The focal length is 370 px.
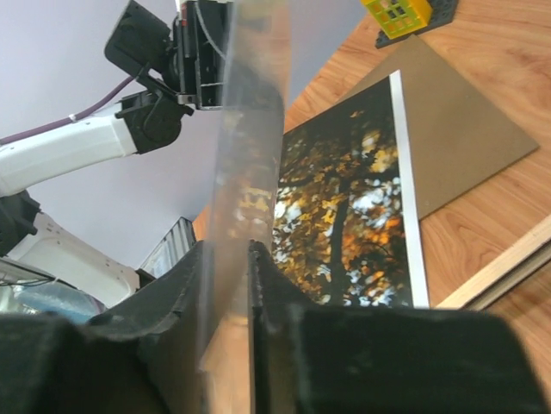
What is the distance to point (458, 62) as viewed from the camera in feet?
1.715

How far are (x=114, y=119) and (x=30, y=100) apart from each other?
0.380 metres

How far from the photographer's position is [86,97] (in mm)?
694

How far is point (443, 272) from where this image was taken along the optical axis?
41.1cm

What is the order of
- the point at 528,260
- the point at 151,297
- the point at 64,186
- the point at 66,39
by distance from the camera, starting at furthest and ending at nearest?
1. the point at 64,186
2. the point at 66,39
3. the point at 528,260
4. the point at 151,297

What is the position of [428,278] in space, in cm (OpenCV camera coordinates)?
(16.5, 7.7, 42.0)

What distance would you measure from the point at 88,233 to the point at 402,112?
0.739m

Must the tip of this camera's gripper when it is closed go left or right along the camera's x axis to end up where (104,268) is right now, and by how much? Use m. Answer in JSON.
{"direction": "left", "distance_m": 0.247}

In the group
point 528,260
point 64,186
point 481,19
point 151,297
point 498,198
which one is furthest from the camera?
point 64,186

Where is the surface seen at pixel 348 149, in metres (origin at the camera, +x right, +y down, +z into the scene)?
(0.113, -0.091, 0.597)

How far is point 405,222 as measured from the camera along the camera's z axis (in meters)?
0.466

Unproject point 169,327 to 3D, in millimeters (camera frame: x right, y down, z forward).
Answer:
(-22, 24, 73)

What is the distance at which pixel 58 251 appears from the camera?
501 millimetres

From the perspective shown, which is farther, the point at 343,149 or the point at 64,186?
the point at 64,186

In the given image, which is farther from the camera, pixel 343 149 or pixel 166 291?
pixel 343 149

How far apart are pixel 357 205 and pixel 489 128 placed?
179mm

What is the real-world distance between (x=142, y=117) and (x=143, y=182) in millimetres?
445

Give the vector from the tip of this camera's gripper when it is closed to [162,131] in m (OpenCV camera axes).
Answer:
(-0.117, -0.109, 0.289)

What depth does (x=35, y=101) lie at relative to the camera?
66.7cm

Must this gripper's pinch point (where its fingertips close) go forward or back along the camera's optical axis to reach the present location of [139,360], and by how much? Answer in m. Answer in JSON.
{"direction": "back", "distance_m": 0.094}

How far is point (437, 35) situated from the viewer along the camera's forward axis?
1.883ft

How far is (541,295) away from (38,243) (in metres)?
0.577

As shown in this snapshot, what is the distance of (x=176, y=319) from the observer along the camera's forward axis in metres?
0.080

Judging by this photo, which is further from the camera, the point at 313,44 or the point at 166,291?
the point at 313,44

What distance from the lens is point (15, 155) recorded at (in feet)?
1.399

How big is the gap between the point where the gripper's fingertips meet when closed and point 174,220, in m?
0.813

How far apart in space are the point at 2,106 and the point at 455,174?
0.772 m
